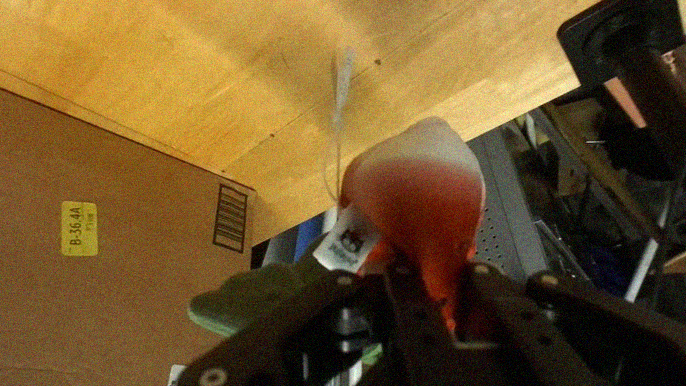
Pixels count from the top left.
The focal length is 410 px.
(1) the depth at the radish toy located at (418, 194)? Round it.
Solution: 14 centimetres.
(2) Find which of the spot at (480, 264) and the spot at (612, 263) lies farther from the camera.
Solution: The spot at (612, 263).
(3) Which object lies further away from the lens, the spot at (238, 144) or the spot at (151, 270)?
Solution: The spot at (238, 144).
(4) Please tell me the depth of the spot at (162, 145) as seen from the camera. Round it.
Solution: 42 centimetres.
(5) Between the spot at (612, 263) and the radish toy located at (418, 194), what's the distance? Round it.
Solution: 289 centimetres.
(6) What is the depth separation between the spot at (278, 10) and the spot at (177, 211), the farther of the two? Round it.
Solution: 11 centimetres.
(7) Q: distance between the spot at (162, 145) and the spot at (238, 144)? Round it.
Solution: 8 centimetres.
